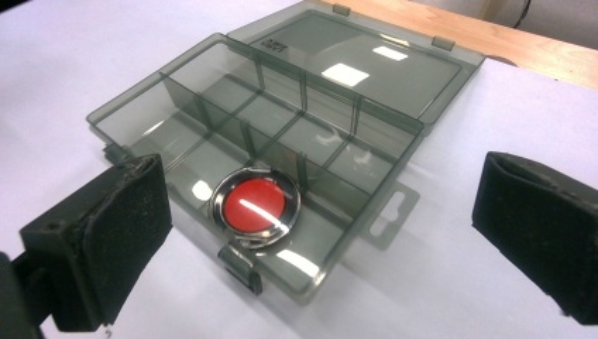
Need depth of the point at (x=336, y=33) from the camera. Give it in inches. approx. 13 in
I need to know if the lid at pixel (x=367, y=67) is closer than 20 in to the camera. yep
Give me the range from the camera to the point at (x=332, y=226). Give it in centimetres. approx. 20 cm
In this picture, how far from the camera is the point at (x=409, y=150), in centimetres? approx. 19 cm
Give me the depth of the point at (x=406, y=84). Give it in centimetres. approx. 27 cm
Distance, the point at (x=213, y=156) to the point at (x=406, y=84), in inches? approx. 7 in
